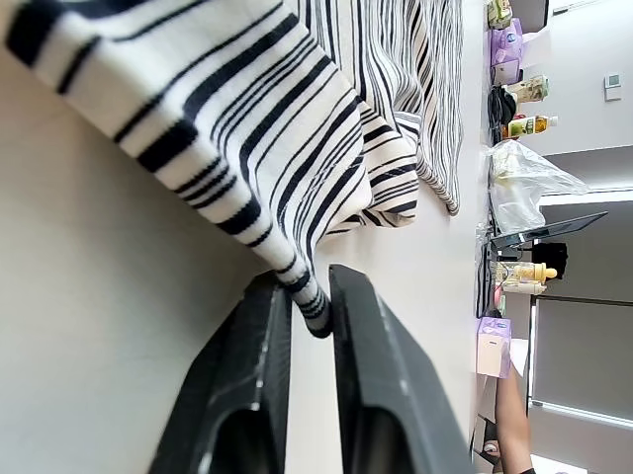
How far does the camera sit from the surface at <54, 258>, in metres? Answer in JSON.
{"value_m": 0.06}

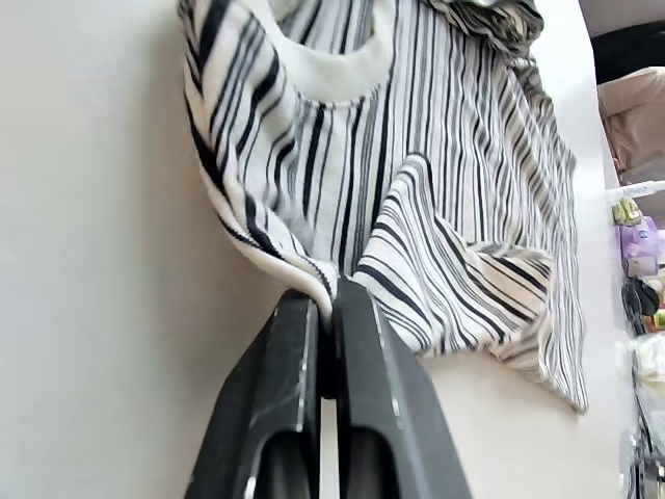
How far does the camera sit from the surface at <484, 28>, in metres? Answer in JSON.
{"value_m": 0.24}

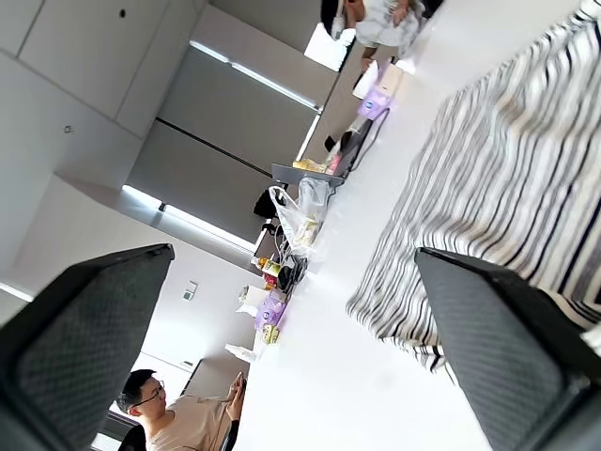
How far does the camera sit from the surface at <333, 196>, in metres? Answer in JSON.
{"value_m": 1.02}

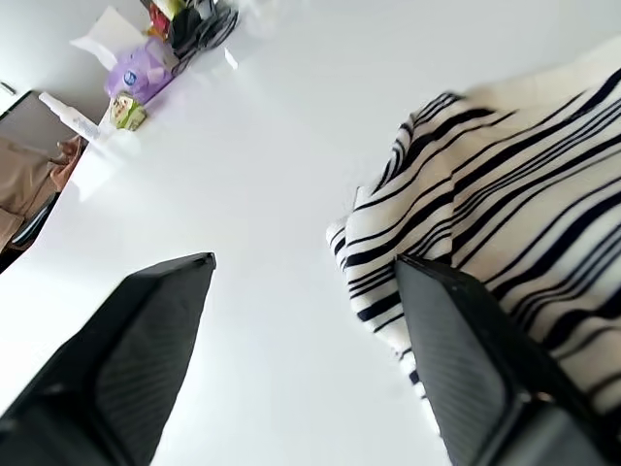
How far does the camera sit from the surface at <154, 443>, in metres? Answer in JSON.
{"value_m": 0.07}

